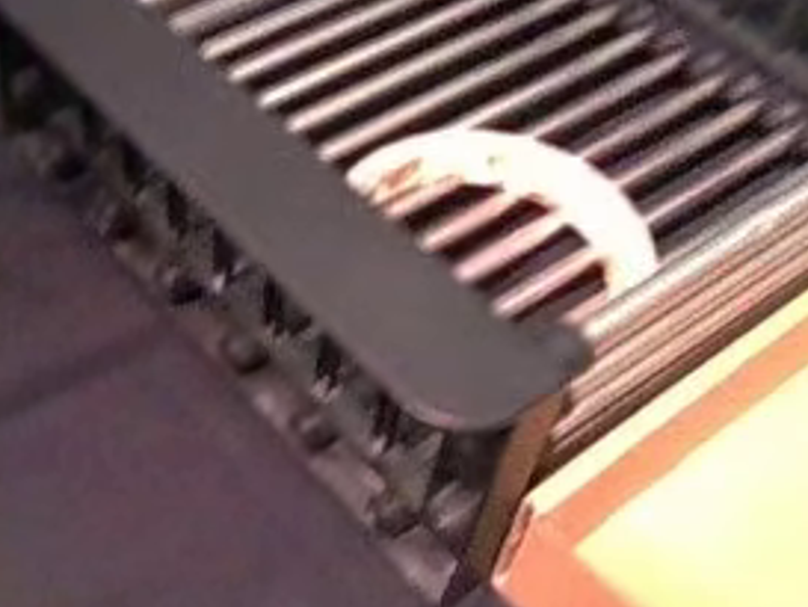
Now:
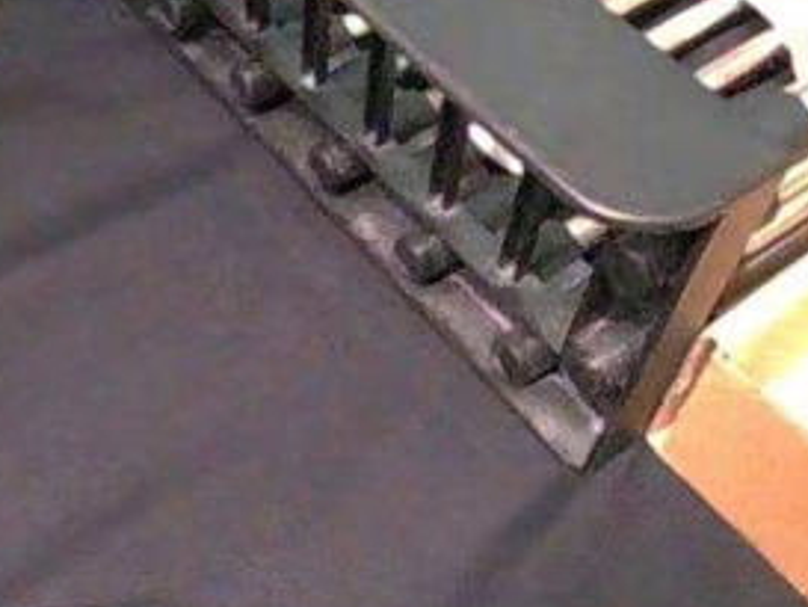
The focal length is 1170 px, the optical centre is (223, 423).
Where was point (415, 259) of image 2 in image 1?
[304, 432]
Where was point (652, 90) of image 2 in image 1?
[463, 317]
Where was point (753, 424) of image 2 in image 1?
[568, 573]
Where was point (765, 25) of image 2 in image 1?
[582, 242]
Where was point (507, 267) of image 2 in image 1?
[378, 440]
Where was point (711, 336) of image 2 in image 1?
[530, 502]
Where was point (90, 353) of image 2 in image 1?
[35, 509]
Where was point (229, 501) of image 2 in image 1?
out of view
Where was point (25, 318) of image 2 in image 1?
out of view
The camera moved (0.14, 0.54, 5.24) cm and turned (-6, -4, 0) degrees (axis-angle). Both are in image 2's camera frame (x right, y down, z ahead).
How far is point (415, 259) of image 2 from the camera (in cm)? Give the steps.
In image 1: (304, 432)
Lens distortion: small
Corrected for the turn = (304, 432) rotated by (6, 4, 0) degrees = (387, 309)
Disparity in y = 309 - 259 = 50 px
Pixels from centre = 309 - 423 = -114 px
Depth = (focal length · move down - pixels from centre · move ahead) / disparity = (1170 · 0.54 - (-114) · 5.24) / 50 = (631.8 - (-597.36)) / 50 = 1229.16 / 50 = 24.6 cm
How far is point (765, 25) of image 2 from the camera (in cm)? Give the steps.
In image 1: (582, 242)
Lens distortion: small
Corrected for the turn = (582, 242) rotated by (6, 4, 0) degrees = (683, 108)
Disparity in y = 108 - 25 = 83 px
Pixels from centre = 108 - 423 = -315 px
Depth = (focal length · move down - pixels from centre · move ahead) / disparity = (1170 · 0.54 - (-315) · 5.24) / 83 = (631.8 - (-1650.6)) / 83 = 2282.4 / 83 = 27.5 cm
